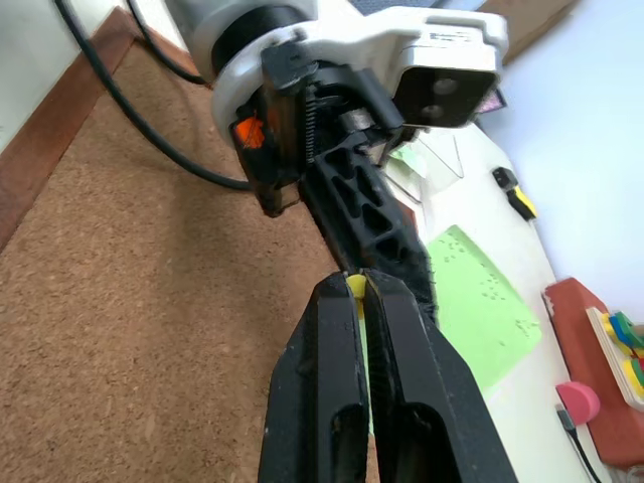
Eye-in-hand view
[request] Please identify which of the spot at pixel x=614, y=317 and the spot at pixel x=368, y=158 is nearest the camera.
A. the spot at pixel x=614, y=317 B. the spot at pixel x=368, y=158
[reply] B.
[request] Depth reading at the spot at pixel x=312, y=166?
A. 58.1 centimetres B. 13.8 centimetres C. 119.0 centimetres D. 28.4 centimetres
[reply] B.
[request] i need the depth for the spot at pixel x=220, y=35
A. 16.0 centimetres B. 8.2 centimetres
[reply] A.
